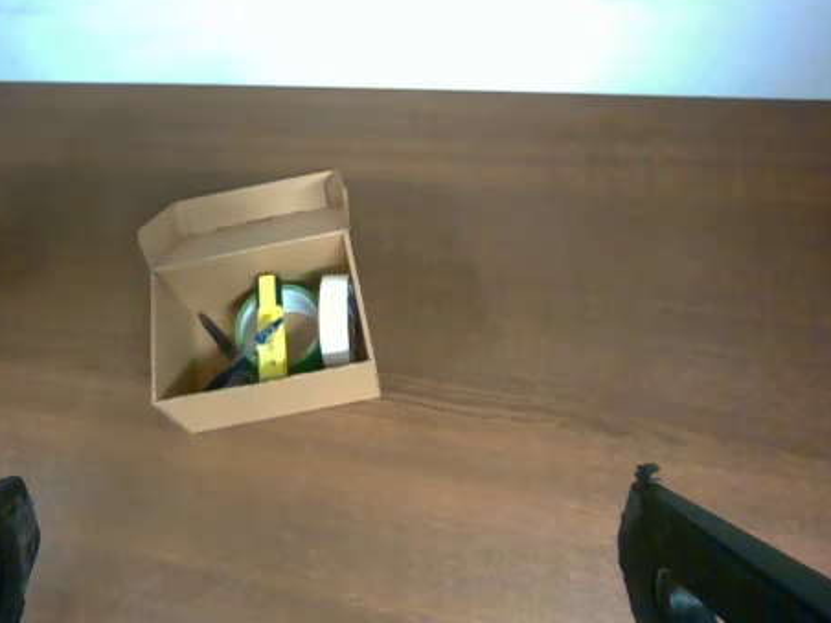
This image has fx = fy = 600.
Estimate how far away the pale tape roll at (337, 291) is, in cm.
55.2
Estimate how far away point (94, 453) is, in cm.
59.7
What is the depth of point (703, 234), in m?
0.622
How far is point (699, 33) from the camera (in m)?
0.638
